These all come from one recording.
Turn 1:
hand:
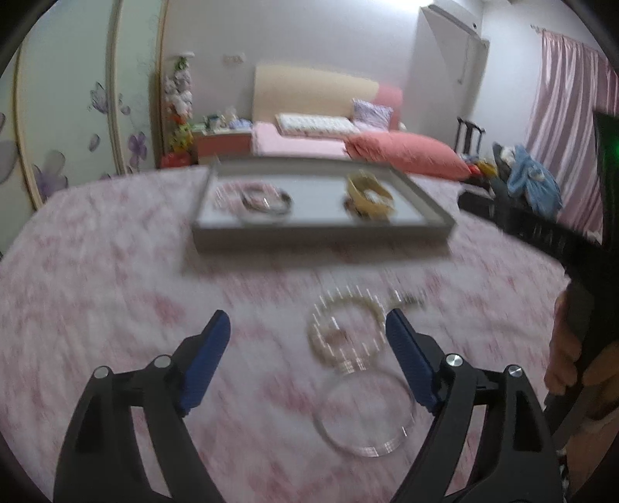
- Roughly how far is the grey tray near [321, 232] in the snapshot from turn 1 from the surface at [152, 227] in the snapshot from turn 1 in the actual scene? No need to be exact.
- 20 centimeters
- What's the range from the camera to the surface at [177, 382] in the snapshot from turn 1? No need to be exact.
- 6 centimeters
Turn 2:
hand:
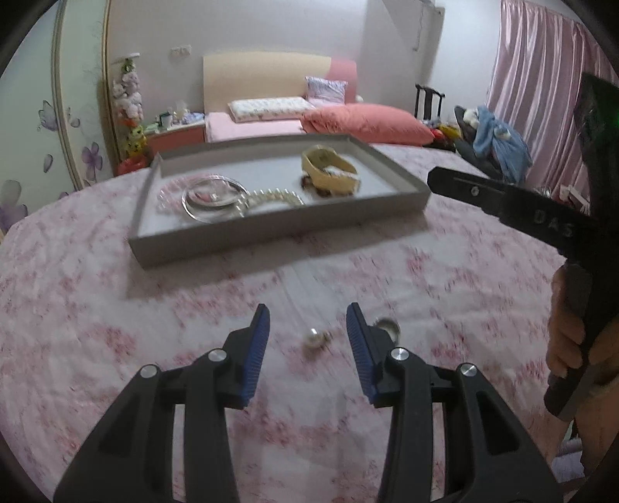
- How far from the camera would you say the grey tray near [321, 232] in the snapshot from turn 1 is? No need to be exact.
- 24 centimeters
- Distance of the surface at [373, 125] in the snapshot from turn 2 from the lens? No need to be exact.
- 110 centimeters
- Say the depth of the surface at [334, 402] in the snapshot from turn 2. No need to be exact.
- 12 centimeters
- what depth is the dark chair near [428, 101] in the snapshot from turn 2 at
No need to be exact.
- 196 centimeters
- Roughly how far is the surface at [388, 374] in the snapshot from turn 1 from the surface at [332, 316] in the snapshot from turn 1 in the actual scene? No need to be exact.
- 7 centimeters
